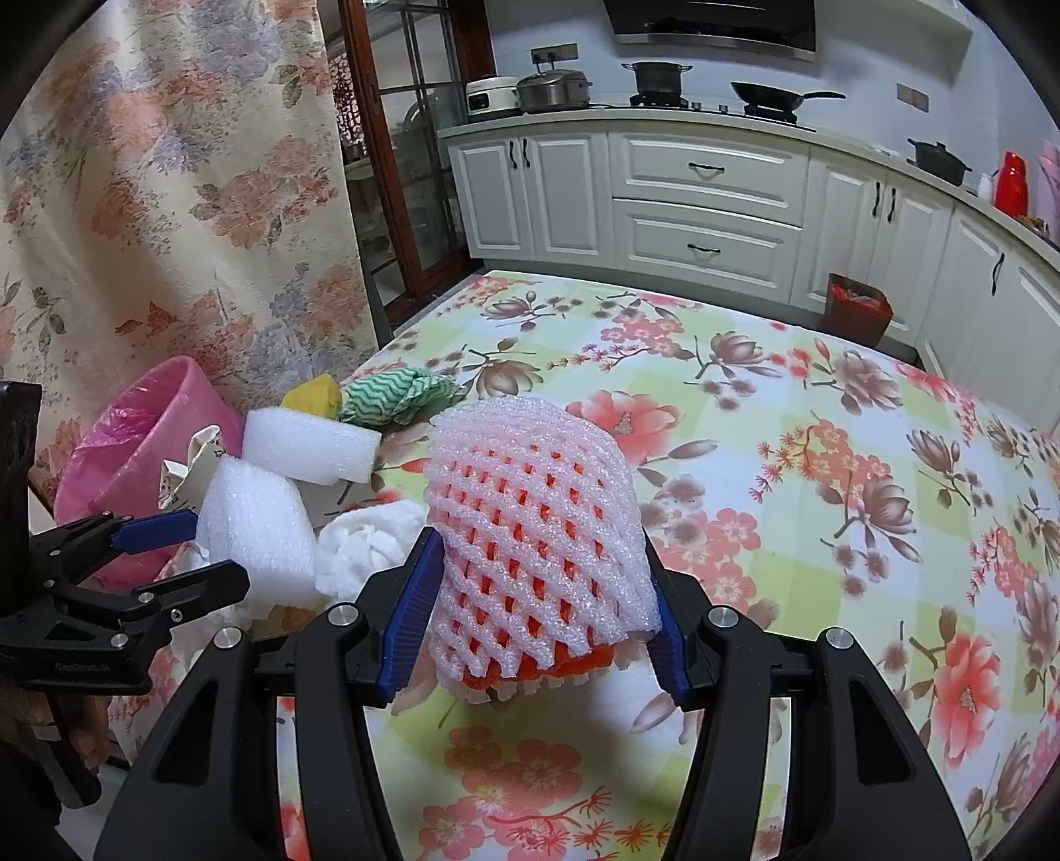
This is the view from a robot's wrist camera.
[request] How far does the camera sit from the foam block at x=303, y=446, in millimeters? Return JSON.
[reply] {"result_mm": 214}
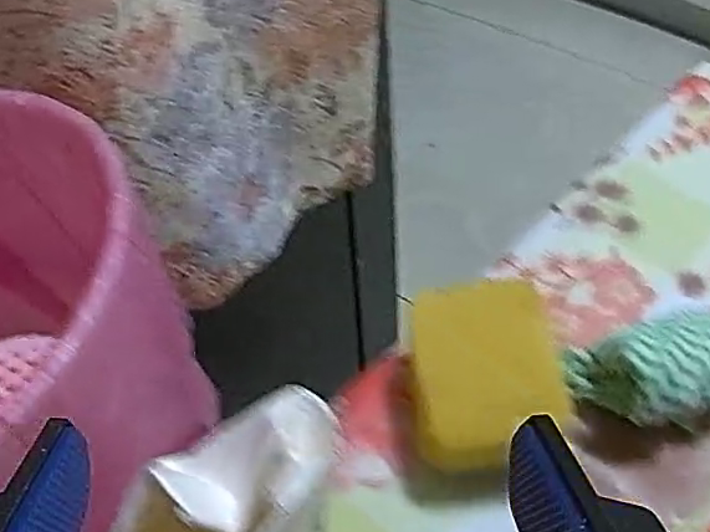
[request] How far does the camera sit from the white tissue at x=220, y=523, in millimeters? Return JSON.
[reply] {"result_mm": 191}
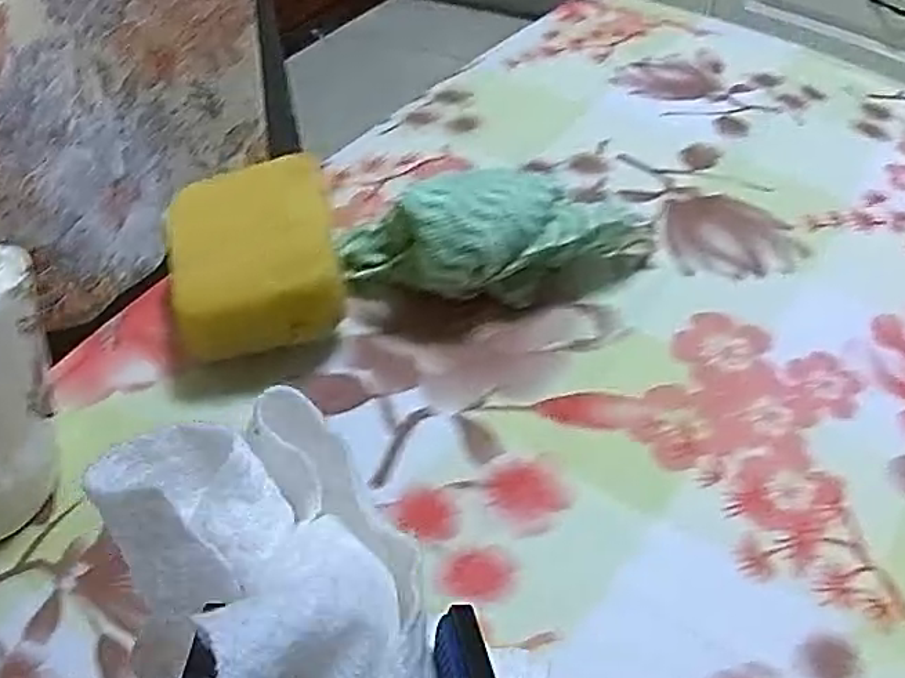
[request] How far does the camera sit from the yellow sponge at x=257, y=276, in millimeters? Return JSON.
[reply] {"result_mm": 235}
